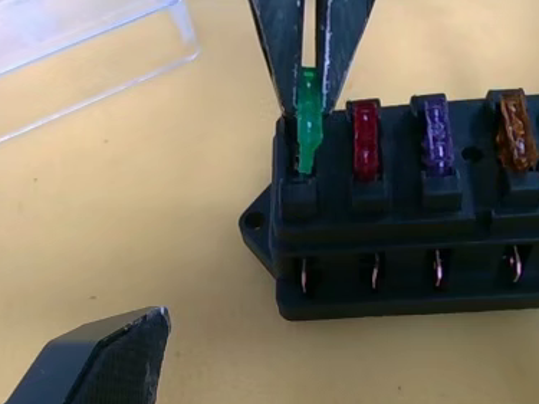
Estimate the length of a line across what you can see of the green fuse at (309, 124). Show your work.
Physical span ≈ 2.2 cm
Opposite edges: (309, 66), (309, 173)
Apparent span = 173 − 66 = 107 px
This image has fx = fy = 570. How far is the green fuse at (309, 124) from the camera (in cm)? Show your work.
Distance = focal length × physical span ÷ apparent span = 570 × 2.2 ÷ 107 = 11.7 cm
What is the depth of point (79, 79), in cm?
19.0
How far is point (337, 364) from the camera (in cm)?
13.4
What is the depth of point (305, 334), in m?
0.139
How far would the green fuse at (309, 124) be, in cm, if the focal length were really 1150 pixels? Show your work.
Distance = focal length × physical span ÷ apparent span = 1150 × 2.2 ÷ 107 = 23.6 cm
